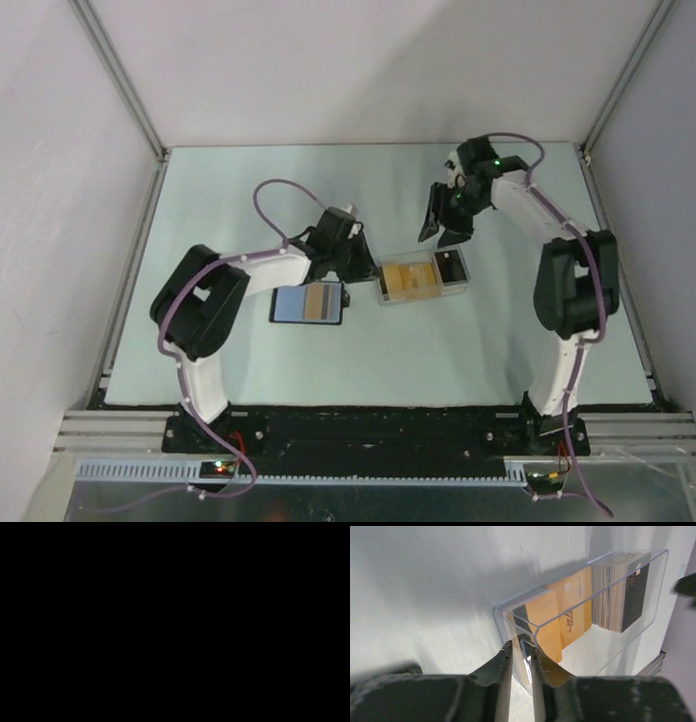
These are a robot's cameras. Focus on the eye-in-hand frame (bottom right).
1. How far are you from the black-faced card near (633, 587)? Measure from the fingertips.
0.148 metres.
